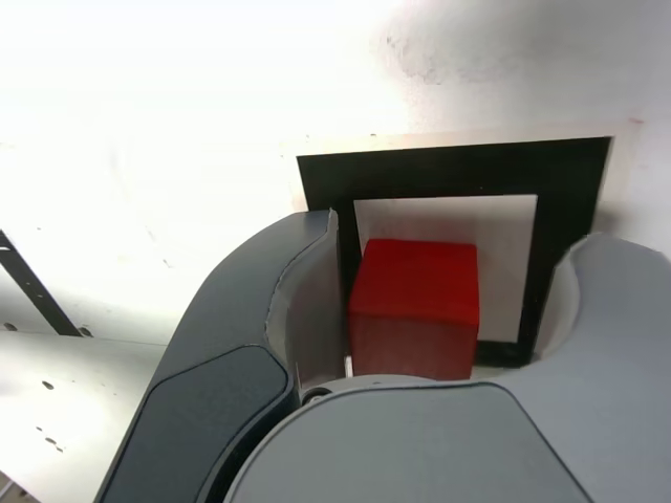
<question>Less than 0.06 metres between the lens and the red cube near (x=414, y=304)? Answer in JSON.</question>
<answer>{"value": false}</answer>
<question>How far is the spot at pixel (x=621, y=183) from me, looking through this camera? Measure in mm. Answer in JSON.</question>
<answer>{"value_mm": 124}</answer>
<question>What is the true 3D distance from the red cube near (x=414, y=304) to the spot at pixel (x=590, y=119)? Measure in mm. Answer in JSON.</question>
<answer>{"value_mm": 73}</answer>
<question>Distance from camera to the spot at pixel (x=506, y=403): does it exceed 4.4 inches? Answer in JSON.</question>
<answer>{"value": false}</answer>
